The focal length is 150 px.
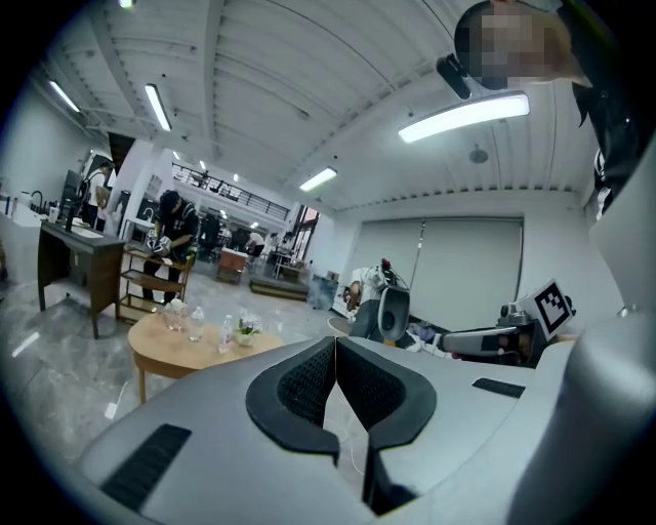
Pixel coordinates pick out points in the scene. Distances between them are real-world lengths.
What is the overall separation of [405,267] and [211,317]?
3.282 metres

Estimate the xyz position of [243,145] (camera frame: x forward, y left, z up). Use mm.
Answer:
(2367, 1723, 2267)

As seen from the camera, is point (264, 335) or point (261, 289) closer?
point (264, 335)

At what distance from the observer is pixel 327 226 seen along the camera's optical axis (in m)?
5.013

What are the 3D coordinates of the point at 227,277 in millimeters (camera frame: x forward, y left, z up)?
(3248, 2471, -387)

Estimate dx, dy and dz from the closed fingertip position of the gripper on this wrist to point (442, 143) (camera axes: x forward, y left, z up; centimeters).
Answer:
(121.8, -129.1, 144.5)

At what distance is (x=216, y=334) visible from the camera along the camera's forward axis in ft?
2.690

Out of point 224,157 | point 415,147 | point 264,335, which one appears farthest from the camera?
point 224,157

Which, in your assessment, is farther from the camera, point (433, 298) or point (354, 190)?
point (354, 190)

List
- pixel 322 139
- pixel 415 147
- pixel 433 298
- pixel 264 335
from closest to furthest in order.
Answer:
pixel 264 335 < pixel 415 147 < pixel 322 139 < pixel 433 298

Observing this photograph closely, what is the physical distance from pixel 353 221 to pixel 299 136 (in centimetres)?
251.4

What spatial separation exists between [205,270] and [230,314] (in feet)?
6.594

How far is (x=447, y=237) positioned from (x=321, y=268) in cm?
335.0

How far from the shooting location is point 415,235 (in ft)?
9.199

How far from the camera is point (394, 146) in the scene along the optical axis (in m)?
1.697

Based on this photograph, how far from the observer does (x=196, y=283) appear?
2454 mm

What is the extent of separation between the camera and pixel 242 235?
12.925ft

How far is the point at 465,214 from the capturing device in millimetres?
2014

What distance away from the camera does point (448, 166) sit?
1.633 metres

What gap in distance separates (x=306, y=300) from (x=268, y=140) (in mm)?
3623

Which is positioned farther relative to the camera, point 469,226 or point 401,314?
point 469,226

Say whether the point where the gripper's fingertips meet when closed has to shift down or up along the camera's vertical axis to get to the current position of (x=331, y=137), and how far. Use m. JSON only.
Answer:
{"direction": "up", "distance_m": 1.798}

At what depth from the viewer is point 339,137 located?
1.732 m

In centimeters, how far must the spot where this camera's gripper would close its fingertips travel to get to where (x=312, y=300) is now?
378.0

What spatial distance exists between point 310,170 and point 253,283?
285.0cm

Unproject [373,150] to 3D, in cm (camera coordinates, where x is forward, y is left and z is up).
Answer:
(190.1, -59.6, 158.5)

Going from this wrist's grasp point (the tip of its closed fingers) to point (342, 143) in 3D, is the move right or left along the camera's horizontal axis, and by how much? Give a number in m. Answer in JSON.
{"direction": "right", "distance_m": 0.144}
